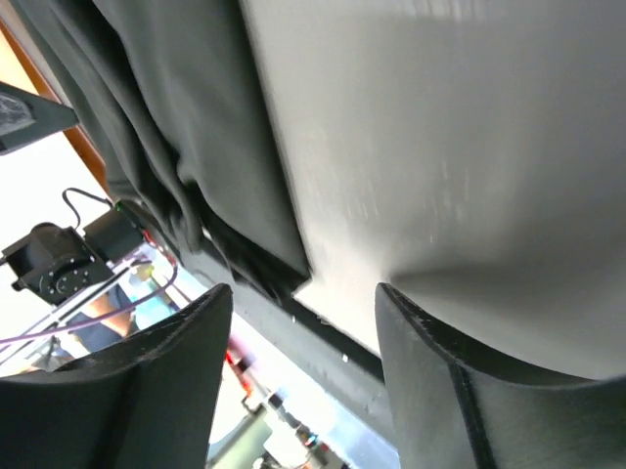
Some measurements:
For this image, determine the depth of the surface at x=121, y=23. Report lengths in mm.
Depth: 151 mm.
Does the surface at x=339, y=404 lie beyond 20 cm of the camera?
Yes
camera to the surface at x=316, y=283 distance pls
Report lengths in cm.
Estimated at 21.1 cm.
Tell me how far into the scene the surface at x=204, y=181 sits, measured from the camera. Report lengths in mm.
Roughly 188 mm.
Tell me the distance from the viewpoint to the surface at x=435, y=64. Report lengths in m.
About 0.076 m.
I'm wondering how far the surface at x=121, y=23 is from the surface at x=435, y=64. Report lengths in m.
They're about 0.136 m apart.
